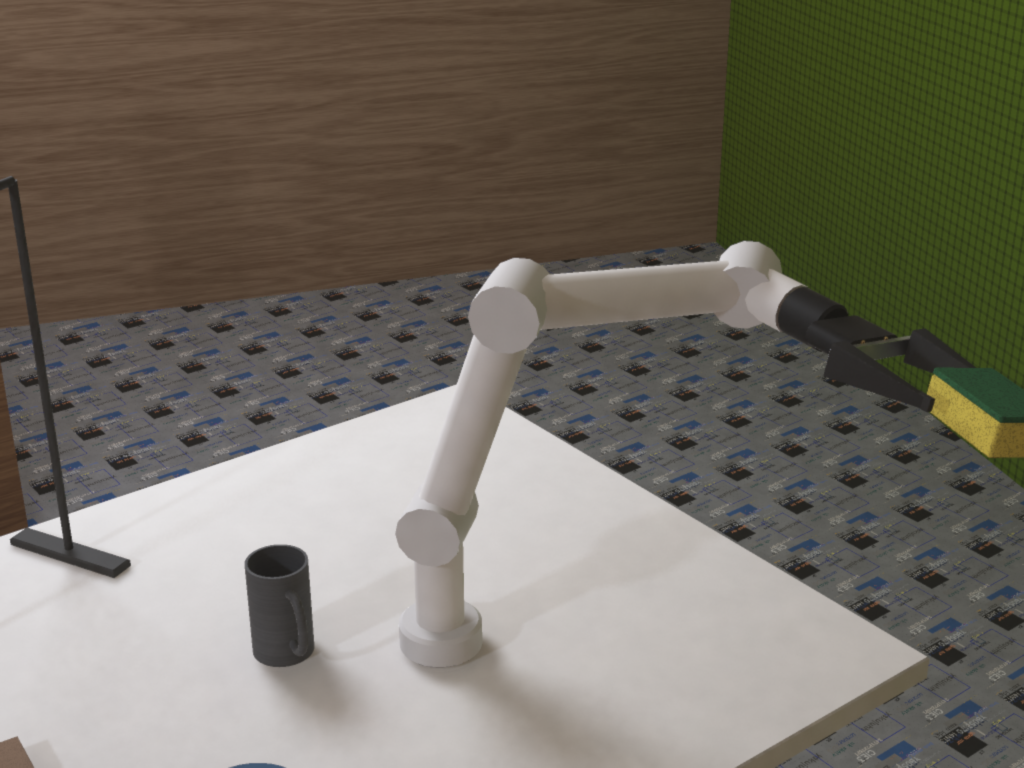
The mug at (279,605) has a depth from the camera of 5.2 ft.
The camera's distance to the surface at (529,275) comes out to 4.7 ft.
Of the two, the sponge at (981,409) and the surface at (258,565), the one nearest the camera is the sponge at (981,409).
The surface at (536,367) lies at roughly 14.6 ft from the camera.
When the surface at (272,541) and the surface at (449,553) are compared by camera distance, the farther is the surface at (272,541).
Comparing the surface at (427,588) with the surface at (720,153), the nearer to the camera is the surface at (427,588).
